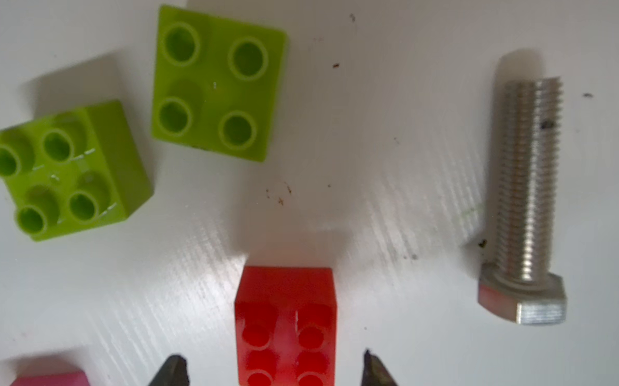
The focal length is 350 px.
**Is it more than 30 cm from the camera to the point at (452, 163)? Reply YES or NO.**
NO

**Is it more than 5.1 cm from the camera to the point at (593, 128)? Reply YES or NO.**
YES

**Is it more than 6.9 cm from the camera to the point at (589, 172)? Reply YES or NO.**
YES

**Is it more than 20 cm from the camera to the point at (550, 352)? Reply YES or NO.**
NO

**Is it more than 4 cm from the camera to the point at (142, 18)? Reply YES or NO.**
YES

